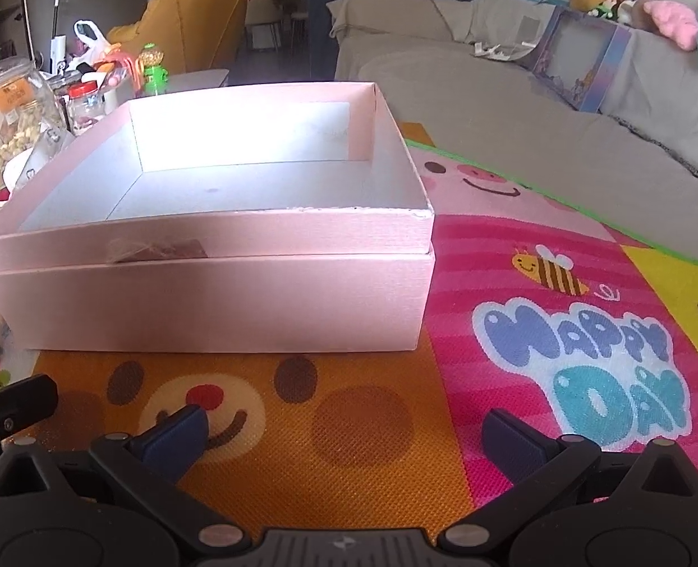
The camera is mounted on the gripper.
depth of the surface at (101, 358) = 0.169 meters
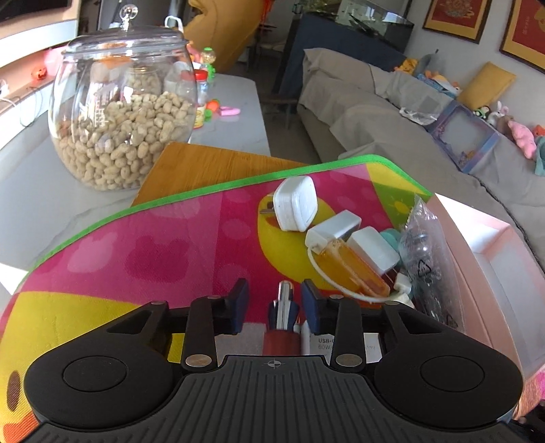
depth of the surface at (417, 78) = 1.392 meters
